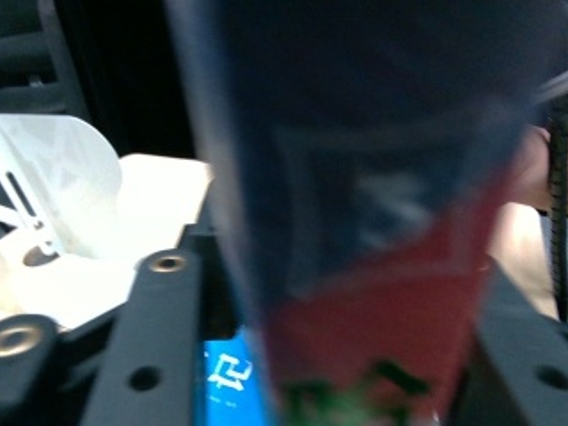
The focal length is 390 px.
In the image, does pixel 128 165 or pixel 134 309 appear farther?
pixel 128 165

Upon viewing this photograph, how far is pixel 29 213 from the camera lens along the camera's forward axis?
1.294ft

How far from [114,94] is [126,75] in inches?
3.37

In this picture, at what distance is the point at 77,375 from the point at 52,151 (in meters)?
0.337

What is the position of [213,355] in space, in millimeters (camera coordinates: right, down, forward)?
(-50, 101, 270)

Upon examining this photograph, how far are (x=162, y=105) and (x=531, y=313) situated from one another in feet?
4.941

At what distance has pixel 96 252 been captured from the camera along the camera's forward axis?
0.409m

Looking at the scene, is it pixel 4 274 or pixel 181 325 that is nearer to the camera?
pixel 181 325

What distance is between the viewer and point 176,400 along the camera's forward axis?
0.157ft

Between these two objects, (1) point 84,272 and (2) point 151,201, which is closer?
(1) point 84,272

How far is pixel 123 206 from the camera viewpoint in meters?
0.509

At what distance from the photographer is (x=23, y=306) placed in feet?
1.208

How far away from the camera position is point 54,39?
1226mm

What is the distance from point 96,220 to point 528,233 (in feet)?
1.437

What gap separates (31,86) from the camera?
6.473 feet

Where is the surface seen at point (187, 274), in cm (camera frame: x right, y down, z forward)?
(-1.9, 1.2, 7.4)

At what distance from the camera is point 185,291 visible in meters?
0.069
